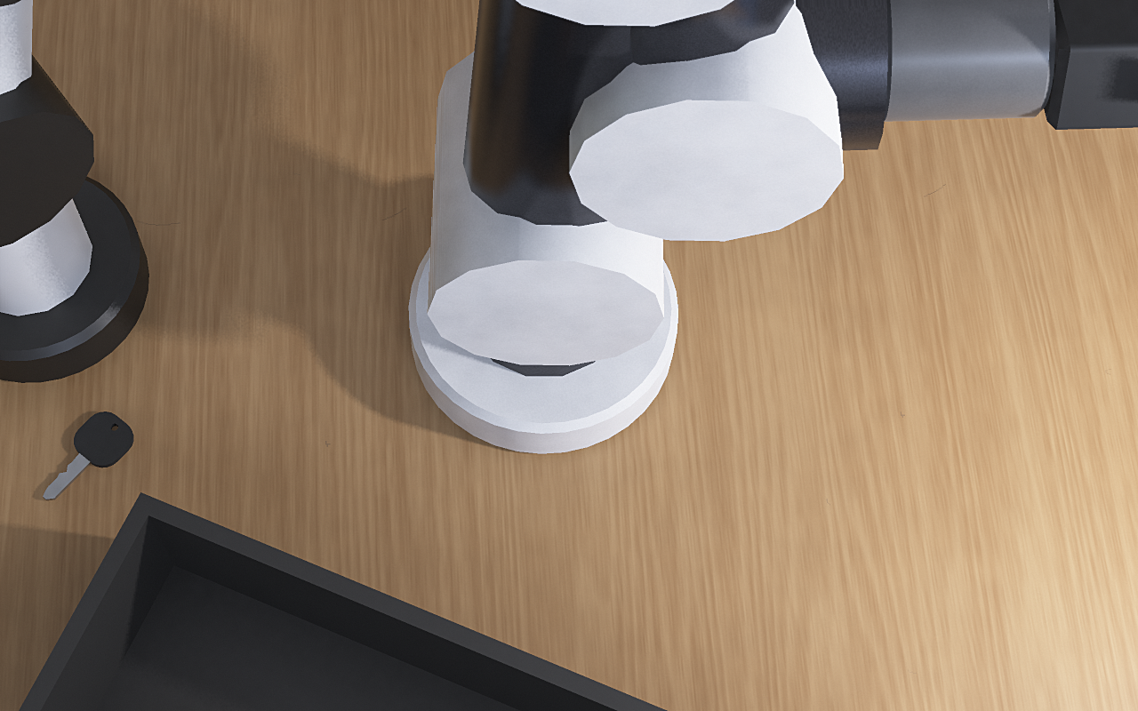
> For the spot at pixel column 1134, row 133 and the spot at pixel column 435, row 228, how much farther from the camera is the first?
8.4 inches
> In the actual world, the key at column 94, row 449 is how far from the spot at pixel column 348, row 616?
7.0 inches
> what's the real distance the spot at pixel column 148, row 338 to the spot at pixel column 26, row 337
2.6 inches
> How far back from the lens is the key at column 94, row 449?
37.4 inches
